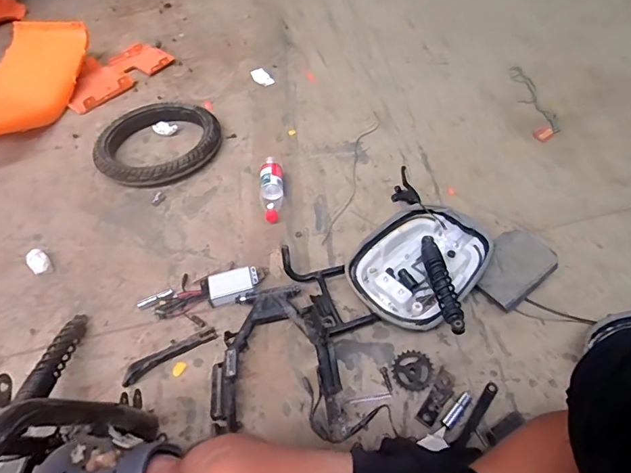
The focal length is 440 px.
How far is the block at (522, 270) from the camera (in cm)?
102.9
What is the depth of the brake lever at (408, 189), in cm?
128.3
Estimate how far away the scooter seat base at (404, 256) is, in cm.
107.5
